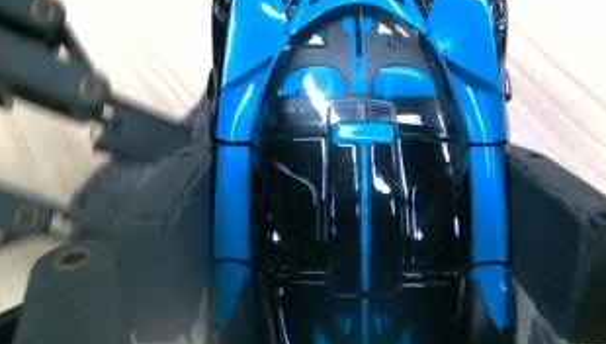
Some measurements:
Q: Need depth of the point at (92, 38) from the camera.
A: ~23.5 centimeters
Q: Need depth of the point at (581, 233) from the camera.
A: ~6.3 centimeters
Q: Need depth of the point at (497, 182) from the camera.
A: ~7.9 centimeters
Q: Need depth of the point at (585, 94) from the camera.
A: ~18.2 centimeters
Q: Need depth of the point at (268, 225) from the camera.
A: ~8.0 centimeters
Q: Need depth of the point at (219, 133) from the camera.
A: ~8.1 centimeters
